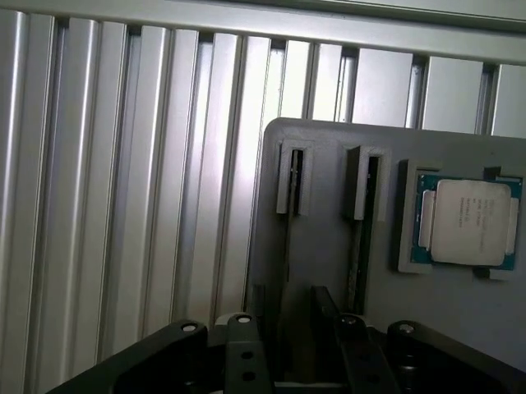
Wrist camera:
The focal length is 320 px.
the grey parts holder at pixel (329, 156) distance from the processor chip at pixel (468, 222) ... 7.6 centimetres
